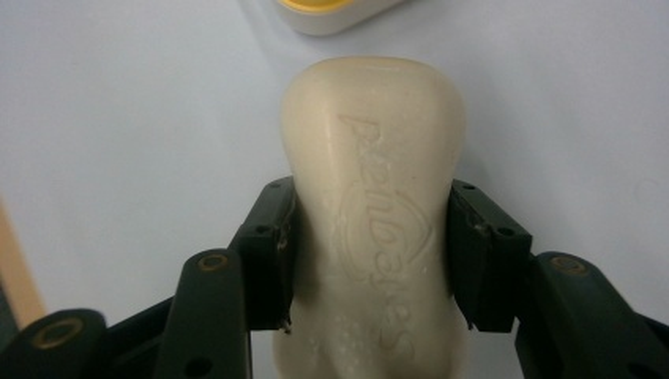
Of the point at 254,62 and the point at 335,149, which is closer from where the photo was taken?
the point at 335,149

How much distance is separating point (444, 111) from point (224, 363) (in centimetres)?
6.2

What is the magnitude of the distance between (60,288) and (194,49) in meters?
0.130

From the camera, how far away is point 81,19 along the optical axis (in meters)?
0.168

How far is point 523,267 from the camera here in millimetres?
67

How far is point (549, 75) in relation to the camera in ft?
0.527

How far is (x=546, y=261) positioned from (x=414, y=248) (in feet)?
0.084

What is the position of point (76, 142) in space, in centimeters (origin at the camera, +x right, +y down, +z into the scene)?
(-12.5, -2.2, 16.5)

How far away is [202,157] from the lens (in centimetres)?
16.3

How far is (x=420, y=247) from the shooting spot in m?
0.071

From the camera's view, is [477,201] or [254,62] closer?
[477,201]

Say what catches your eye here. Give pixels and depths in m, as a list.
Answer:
- soap (376,196): 0.070 m

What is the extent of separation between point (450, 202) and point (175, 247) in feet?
0.431

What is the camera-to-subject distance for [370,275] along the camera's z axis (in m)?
0.069

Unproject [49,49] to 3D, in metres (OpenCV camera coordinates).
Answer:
(-0.140, -0.069, 0.168)

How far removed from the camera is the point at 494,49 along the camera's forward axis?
0.162 m

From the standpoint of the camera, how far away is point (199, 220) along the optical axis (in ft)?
0.528
